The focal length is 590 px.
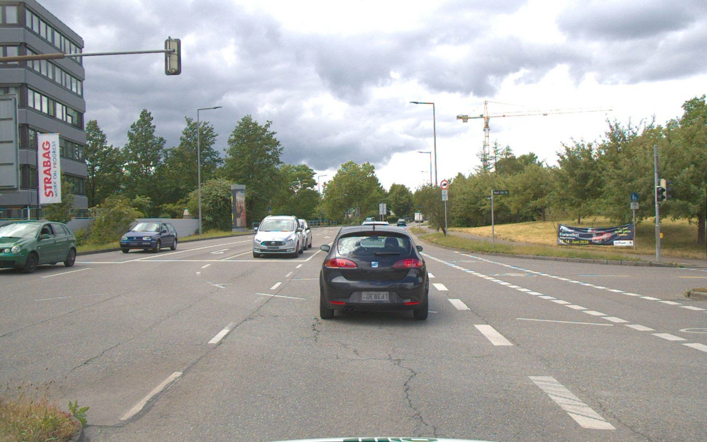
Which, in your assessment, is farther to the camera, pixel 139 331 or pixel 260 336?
pixel 139 331

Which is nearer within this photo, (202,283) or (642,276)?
(202,283)

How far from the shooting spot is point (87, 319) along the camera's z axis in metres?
9.70

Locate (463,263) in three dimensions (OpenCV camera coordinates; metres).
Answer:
(3.83, 1.62, 21.79)

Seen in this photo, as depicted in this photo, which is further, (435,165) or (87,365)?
(435,165)

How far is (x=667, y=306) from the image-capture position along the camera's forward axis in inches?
431

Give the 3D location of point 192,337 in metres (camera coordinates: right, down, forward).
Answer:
(-2.27, 1.55, 8.08)

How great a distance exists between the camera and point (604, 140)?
3672 centimetres

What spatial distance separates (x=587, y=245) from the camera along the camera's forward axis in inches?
1194

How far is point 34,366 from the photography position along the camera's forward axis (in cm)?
644

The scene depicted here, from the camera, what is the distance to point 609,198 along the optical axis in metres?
29.9

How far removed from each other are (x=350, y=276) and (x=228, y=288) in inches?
242

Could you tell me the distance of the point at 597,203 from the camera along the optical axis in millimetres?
33739

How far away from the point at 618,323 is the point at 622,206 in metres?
22.3

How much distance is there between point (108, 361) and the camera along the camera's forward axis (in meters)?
6.67

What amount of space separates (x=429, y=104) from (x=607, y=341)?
133 feet

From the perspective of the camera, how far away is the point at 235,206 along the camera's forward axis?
201 ft

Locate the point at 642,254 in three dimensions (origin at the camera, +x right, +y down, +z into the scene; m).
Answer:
(13.04, 1.61, 27.40)

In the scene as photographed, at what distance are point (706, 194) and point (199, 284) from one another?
21282 millimetres

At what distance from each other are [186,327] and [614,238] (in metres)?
24.6

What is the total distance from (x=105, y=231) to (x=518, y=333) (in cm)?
4202

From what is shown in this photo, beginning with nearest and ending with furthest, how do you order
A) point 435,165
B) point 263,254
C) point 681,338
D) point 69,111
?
1. point 681,338
2. point 263,254
3. point 435,165
4. point 69,111

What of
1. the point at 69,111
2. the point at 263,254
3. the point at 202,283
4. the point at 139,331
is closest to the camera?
the point at 139,331
